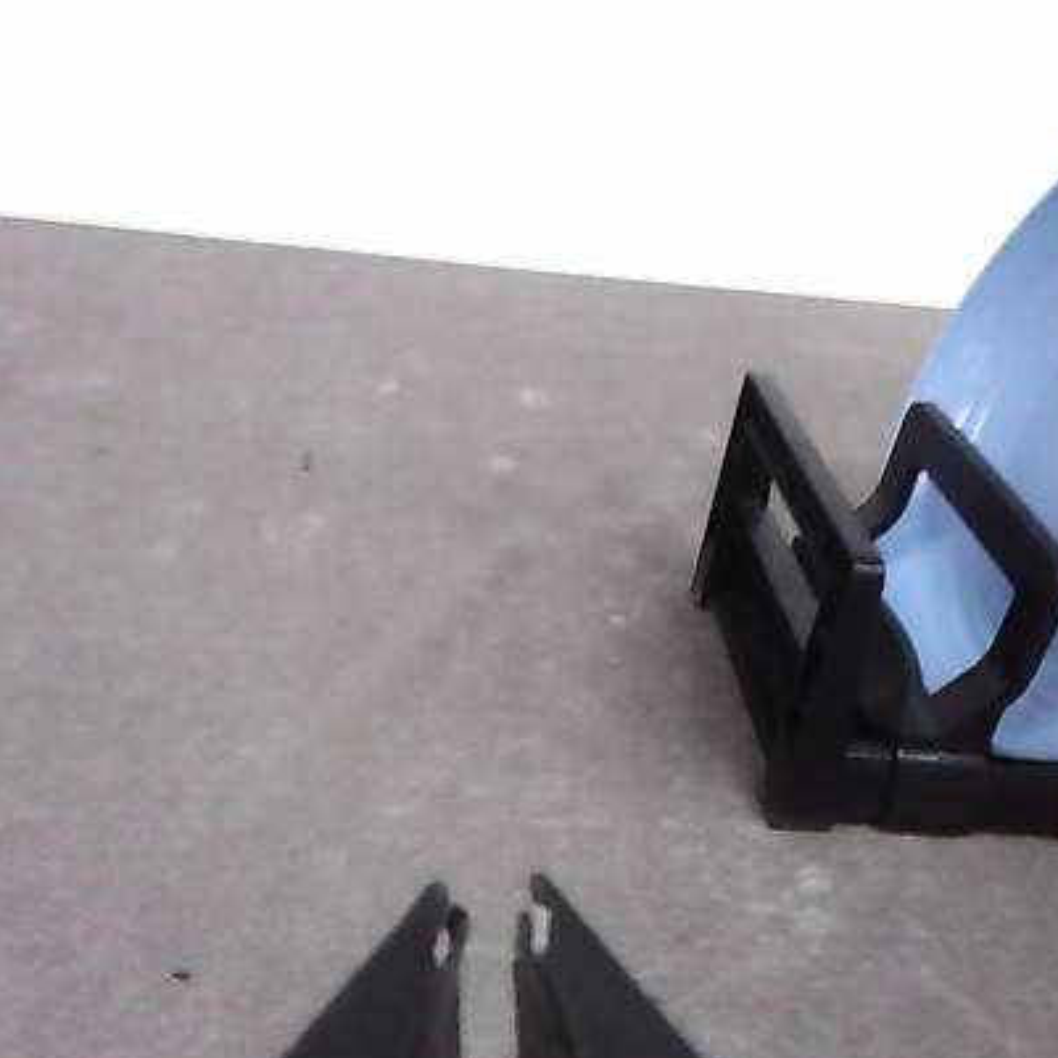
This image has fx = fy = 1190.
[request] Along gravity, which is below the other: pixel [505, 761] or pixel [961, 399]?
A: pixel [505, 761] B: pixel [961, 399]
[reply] A: pixel [505, 761]
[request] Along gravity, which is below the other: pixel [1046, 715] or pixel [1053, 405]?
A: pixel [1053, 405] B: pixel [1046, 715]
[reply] B: pixel [1046, 715]
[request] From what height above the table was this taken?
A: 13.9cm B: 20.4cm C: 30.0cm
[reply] B: 20.4cm
